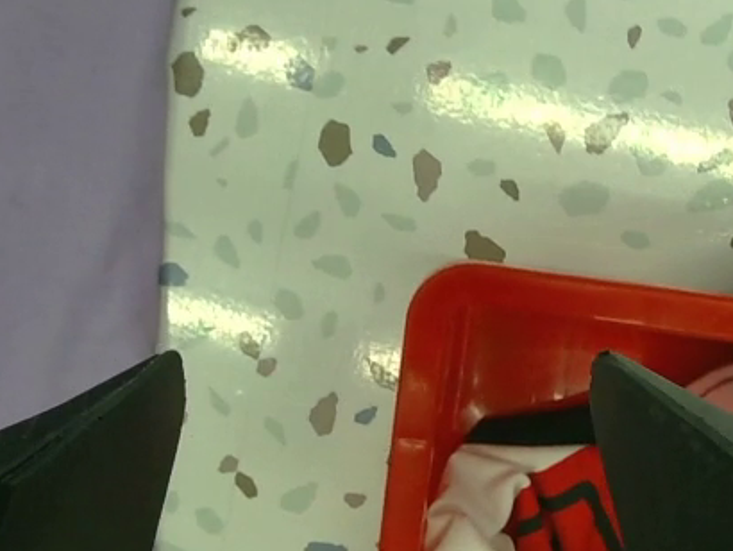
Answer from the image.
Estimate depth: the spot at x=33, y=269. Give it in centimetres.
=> approximately 33.0 cm
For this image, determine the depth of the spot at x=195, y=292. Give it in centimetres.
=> approximately 31.9 cm
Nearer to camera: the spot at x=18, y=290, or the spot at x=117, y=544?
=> the spot at x=117, y=544
